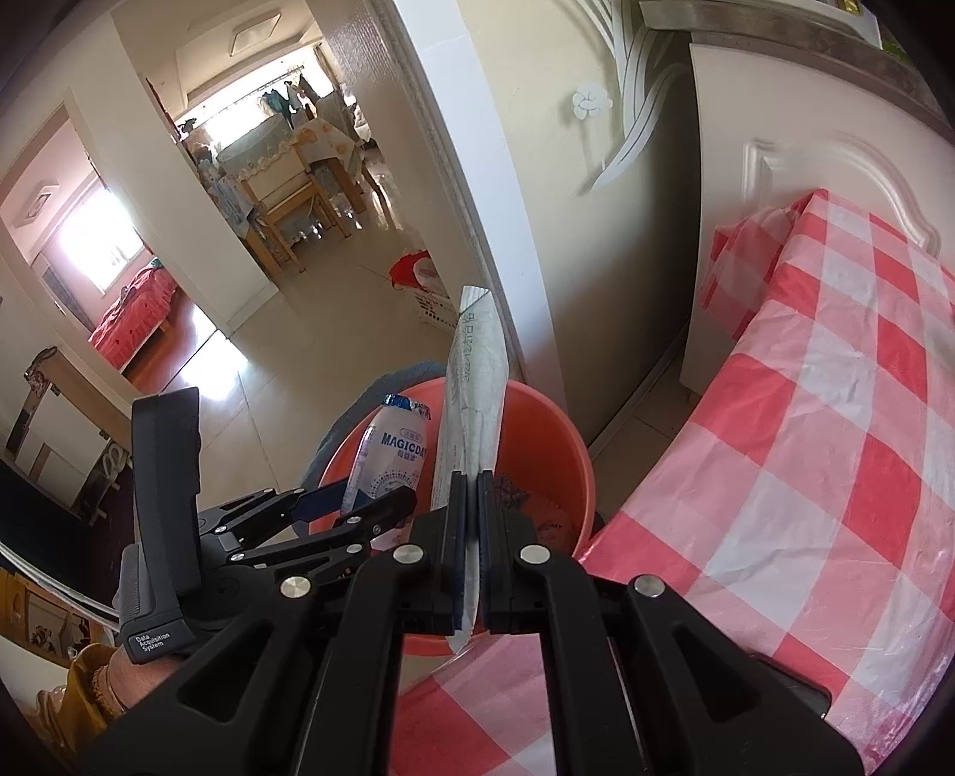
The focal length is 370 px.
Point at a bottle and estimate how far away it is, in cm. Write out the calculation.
Location: (393, 451)
Opposite edges: (359, 450), (421, 469)
Apparent size = √((421 − 359)² + (469 − 450)²) = 65 px
True size ≈ 4.0 cm
Depth = focal length × true size ÷ apparent size = 370 × 4.0 ÷ 65 = 22.8 cm
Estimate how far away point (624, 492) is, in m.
0.68
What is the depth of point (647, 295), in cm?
59.3
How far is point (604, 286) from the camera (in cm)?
49.2
